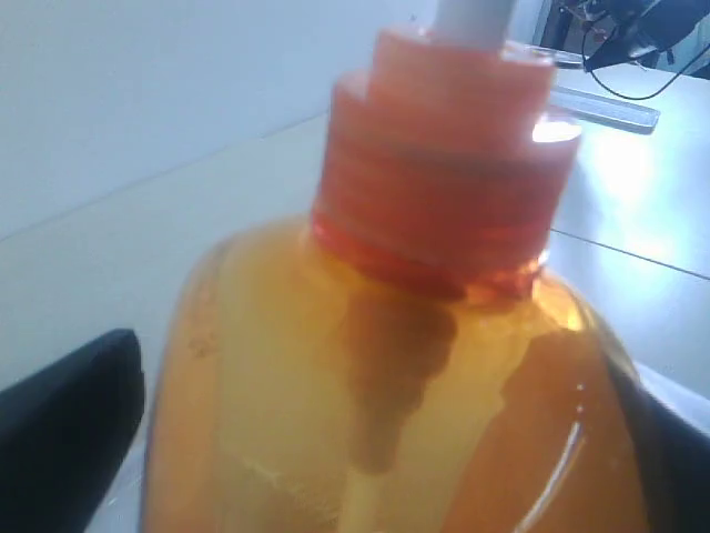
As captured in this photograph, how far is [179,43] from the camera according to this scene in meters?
0.55

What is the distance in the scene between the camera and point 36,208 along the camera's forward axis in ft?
1.56

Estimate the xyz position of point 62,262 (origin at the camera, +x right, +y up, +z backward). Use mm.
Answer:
(-232, -16, -440)

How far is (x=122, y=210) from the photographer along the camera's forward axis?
52.2cm

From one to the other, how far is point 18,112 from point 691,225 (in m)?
0.69

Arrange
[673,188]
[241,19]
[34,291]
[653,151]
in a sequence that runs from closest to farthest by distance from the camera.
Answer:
[34,291], [241,19], [673,188], [653,151]

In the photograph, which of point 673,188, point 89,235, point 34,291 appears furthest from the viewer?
point 673,188

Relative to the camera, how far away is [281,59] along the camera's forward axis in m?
0.71

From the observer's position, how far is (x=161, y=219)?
51.5 centimetres

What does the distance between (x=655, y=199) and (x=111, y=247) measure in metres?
0.64

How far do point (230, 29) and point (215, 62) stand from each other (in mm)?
40

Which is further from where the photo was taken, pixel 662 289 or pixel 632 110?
pixel 632 110

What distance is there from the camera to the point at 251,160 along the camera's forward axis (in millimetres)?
658

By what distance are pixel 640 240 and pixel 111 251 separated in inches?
21.01

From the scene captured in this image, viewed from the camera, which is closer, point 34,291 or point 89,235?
point 34,291

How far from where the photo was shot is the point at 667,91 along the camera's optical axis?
49.12 inches

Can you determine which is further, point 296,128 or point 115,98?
point 296,128

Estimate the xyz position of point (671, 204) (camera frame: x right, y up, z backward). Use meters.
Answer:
(0.401, 0.047, -0.694)

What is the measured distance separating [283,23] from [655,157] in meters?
0.59

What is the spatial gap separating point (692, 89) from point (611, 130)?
0.53 m

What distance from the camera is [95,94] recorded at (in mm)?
489

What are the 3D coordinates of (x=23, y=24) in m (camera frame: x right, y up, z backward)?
(-0.247, 0.163, -0.415)

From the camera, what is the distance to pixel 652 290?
510 mm
